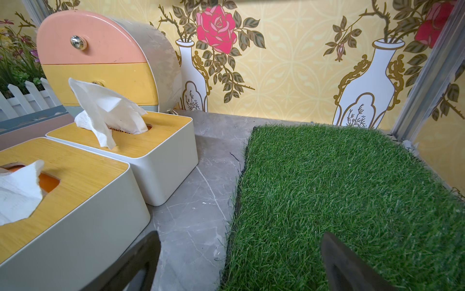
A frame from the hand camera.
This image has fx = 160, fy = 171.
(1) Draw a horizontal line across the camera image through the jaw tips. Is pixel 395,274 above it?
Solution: no
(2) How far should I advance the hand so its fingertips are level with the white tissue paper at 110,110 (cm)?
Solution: about 15.0 centimetres
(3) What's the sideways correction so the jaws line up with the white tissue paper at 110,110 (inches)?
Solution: left by 6.8 inches
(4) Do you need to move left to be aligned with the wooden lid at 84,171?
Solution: yes
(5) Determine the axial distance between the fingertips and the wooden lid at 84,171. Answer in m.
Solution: about 0.099 metres
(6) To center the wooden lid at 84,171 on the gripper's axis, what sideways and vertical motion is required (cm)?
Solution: left by 18.6 centimetres and down by 2.5 centimetres
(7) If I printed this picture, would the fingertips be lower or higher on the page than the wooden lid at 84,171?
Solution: lower
